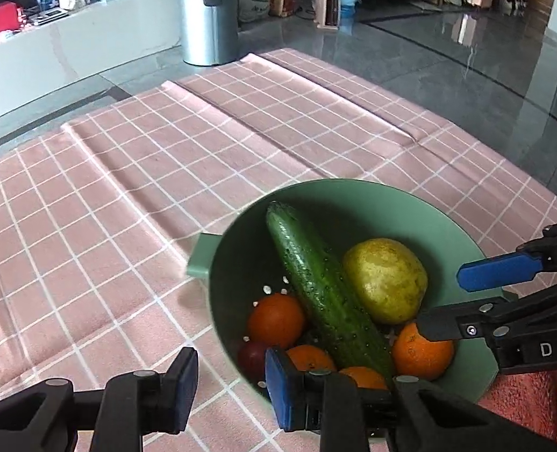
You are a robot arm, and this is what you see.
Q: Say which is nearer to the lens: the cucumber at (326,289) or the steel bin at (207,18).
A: The cucumber is nearer the lens.
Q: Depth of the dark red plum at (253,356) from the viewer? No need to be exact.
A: Estimated at 24 cm.
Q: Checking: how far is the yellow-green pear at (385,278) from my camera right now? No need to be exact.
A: Close to 27 cm.
